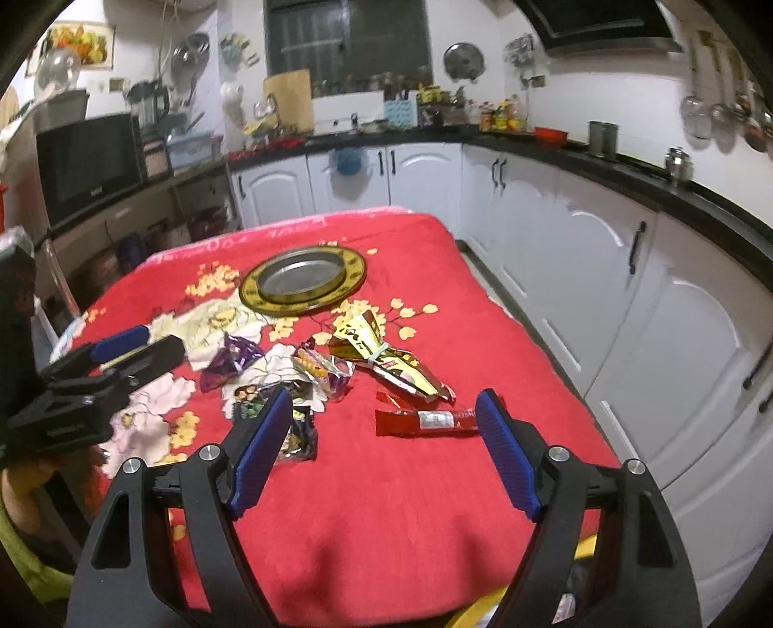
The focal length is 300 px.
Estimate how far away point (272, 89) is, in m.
1.429
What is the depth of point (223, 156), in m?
1.287
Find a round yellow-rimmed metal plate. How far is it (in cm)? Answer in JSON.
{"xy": [285, 273], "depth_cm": 46.9}
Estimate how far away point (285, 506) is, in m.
0.180
